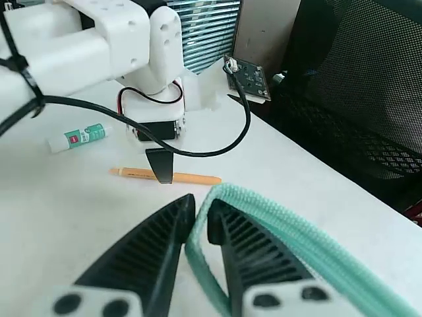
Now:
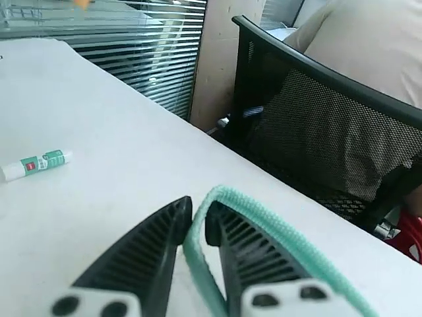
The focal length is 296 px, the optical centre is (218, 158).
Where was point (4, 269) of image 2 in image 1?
[53, 238]
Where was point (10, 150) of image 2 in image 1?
[54, 123]
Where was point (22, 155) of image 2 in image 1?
[65, 128]
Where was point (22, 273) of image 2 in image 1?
[69, 241]
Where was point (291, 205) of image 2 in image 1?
[328, 185]
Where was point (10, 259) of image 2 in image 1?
[58, 228]
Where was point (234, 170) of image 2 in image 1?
[270, 147]
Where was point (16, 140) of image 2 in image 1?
[59, 113]
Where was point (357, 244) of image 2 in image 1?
[394, 228]
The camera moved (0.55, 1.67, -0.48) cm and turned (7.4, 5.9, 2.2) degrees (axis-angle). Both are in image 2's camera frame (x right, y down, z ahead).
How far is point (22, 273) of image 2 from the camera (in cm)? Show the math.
Match in image 1: (69, 241)
Lens distortion: small
With the camera's turn undone = (69, 241) rotated by (-7.4, -5.9, -2.2) degrees = (24, 298)
Disparity in y = 298 - 273 = 25 px
Pixels from centre = 298 - 158 = 140 px
Depth = (focal length × move down - pixels from centre × move ahead) / disparity = (296 × 1.67 - 140 × (-0.48)) / 25 = (494.32 - (-67.2)) / 25 = 561.52 / 25 = 22.5 cm
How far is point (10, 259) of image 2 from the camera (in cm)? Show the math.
Match in image 1: (58, 228)
Lens distortion: small
With the camera's turn undone = (58, 228) rotated by (-7.4, -5.9, -2.2) degrees = (12, 284)
Disparity in y = 284 - 259 = 25 px
Pixels from centre = 284 - 158 = 126 px
Depth = (focal length × move down - pixels from centre × move ahead) / disparity = (296 × 1.67 - 126 × (-0.48)) / 25 = (494.32 - (-60.48)) / 25 = 554.8 / 25 = 22.2 cm
